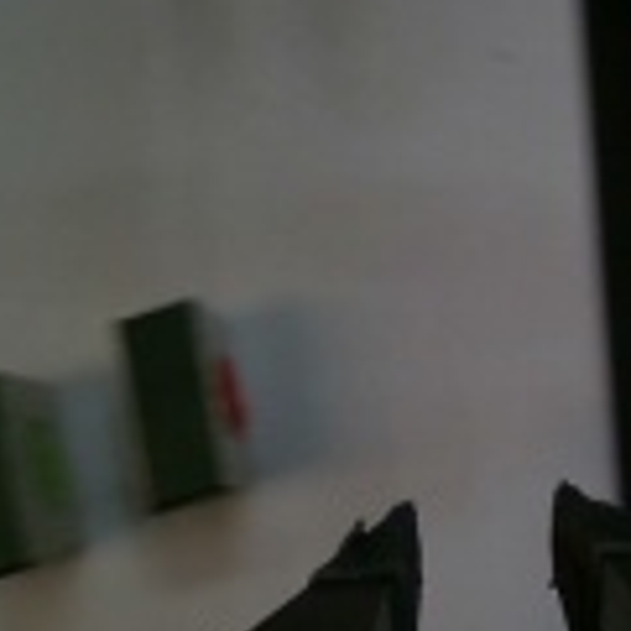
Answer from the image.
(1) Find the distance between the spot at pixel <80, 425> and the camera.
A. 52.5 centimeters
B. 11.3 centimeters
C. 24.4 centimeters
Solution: C. 24.4 centimeters
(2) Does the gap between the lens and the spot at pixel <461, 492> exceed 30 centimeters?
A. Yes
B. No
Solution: B. No
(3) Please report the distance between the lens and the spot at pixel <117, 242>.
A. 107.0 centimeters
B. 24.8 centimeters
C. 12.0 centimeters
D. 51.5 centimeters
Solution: B. 24.8 centimeters
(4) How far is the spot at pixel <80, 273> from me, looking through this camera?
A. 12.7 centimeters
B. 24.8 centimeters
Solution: B. 24.8 centimeters
